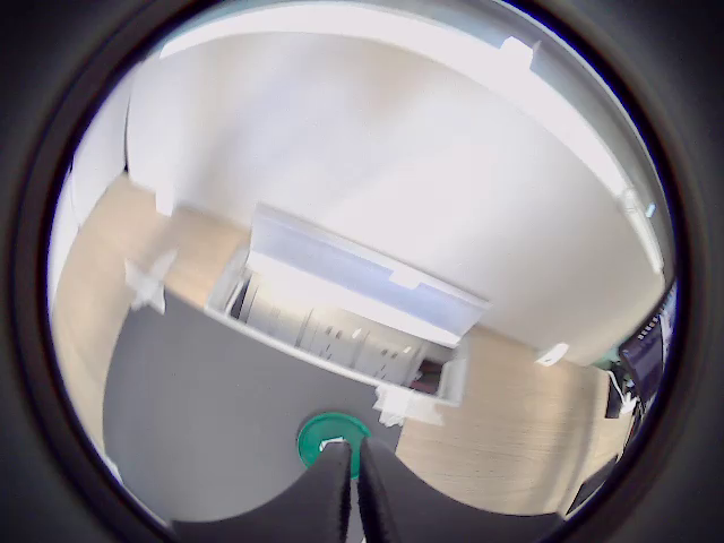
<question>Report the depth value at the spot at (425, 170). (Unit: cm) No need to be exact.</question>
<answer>27 cm</answer>
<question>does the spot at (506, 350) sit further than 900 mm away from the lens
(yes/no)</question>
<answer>no</answer>
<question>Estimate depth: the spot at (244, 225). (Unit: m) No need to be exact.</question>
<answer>0.40 m</answer>
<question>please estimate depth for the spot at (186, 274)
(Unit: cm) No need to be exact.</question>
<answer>36 cm</answer>
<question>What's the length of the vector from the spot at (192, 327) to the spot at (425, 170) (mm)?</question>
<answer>312 mm</answer>
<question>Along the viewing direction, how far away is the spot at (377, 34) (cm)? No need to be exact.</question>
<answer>16 cm</answer>
